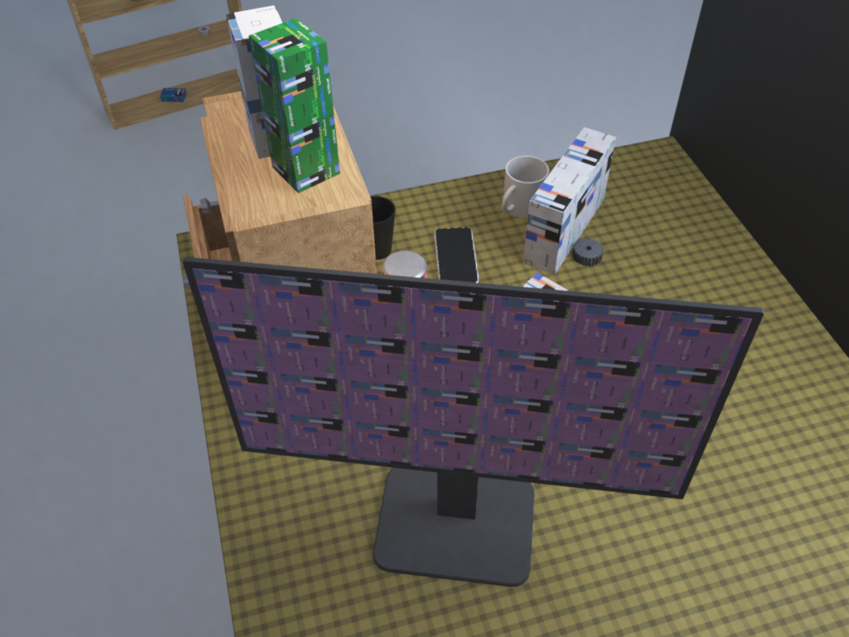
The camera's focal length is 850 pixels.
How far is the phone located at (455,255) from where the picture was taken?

About 1.58m.

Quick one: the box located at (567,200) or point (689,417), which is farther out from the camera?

The box located at (567,200).

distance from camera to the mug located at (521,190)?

About 1.61m.

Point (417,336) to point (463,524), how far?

About 0.41m.

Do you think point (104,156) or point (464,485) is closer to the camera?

Point (464,485).

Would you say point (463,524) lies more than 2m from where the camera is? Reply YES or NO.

NO.

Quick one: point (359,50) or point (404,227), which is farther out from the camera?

Point (359,50).

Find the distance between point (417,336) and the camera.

About 0.92m.

